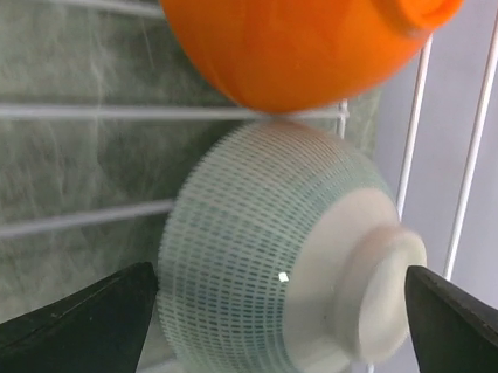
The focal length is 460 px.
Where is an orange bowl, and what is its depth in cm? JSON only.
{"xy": [290, 23], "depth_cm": 12.2}
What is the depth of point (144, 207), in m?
0.171
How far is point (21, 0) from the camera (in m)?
0.125
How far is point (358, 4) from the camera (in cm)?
11.9
